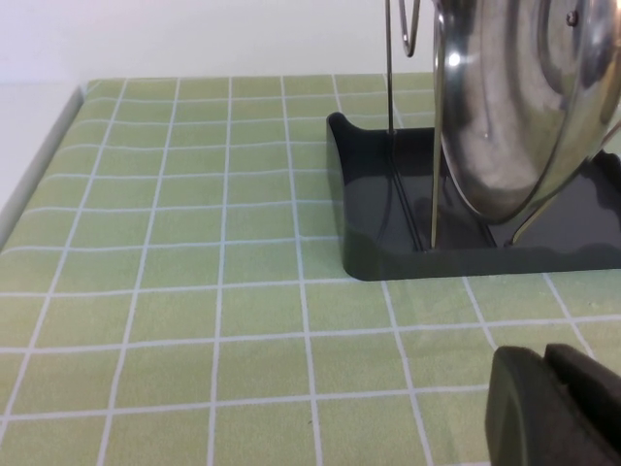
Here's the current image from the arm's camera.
Seen from the camera, the point at <610, 29> lies at a depth of 9.7 inches.
The range from the camera to the point at <429, 275> is 15.1 inches.
The z-distance from the camera to the point at <444, 216> is 17.3 inches.
Along the camera's viewing axis, the point at <162, 342> is 13.4 inches out.
In the depth comparison of the point at <598, 114> and the point at <73, 282>, the closer one is the point at <598, 114>.
The point at <610, 29> and the point at <244, 137> are 13.7 inches apart.
From the viewpoint of this photo, the point at <244, 137> is 21.2 inches away.
